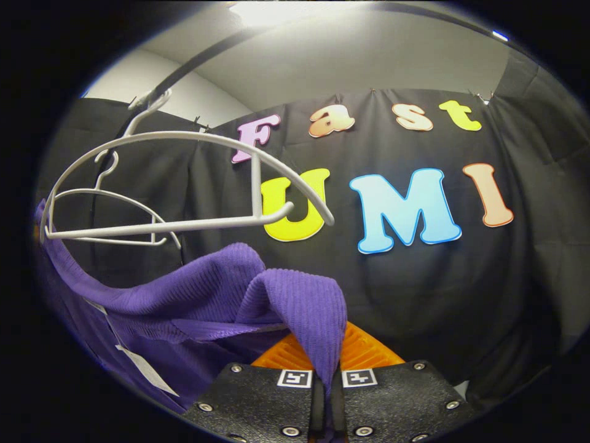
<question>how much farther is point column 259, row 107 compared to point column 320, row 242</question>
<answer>1674 millimeters.</answer>
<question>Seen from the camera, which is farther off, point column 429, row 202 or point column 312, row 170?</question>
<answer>Point column 312, row 170.</answer>
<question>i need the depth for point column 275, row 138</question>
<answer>965 millimeters.</answer>
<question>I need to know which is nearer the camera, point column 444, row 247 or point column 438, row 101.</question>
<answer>Point column 444, row 247.</answer>
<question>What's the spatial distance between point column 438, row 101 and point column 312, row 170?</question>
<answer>869 millimeters.</answer>
